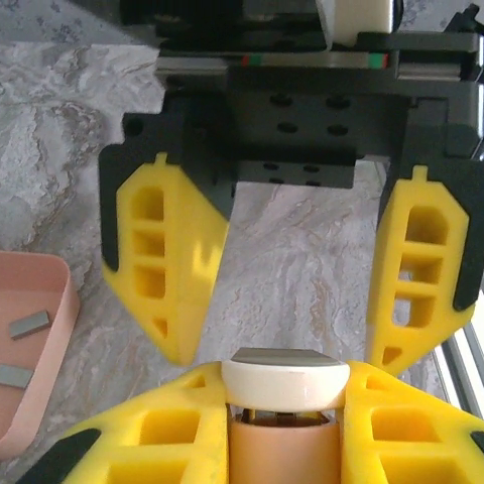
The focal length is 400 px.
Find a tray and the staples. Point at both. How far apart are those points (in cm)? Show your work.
Tray: pixel (61, 353), depth ~ 27.2 cm
Staples: pixel (27, 324), depth ~ 28.6 cm
Difference across the image ~ 3.7 cm
Depth difference = 28.6 - 27.2 = 1.4 cm
Total distance = sqrt(difference across the image**2 + depth difference**2) = sqrt(3.7**2 + 1.4**2) = 4.0 cm
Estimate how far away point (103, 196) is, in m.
0.118
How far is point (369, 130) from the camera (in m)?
0.123
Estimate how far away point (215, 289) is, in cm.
32.2
